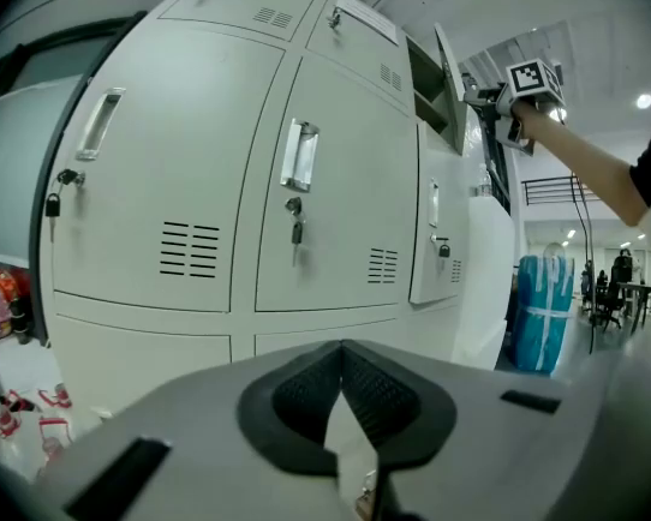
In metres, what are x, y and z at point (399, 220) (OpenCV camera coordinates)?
(0.139, -0.076, 0.319)

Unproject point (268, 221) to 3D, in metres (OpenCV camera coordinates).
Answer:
(-0.072, -0.048, 0.219)

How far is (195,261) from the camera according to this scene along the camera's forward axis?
0.185 meters

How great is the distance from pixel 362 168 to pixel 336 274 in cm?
17.8

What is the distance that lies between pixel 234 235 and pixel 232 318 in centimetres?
10.1

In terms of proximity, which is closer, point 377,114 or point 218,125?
point 218,125

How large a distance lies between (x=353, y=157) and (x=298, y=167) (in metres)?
0.099

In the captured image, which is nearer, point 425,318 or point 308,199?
point 308,199

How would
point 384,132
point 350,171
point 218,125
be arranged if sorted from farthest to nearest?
point 384,132 > point 350,171 > point 218,125

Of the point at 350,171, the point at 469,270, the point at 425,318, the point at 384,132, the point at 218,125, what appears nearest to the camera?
the point at 218,125

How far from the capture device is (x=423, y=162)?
1.111ft

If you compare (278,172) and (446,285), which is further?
(446,285)

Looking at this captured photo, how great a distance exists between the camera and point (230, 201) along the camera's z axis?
0.643 feet

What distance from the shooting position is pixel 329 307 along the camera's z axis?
0.267 metres

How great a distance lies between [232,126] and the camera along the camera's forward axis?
7.24 inches

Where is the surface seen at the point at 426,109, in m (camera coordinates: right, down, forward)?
(0.354, -0.537, 0.464)

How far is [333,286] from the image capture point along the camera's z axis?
10.49 inches

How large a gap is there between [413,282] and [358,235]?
167 mm

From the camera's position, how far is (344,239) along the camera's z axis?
0.269 metres

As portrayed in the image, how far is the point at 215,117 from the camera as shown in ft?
0.566

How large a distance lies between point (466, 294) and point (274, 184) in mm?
621

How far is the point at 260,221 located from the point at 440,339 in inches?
20.87

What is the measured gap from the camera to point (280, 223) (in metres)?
0.225
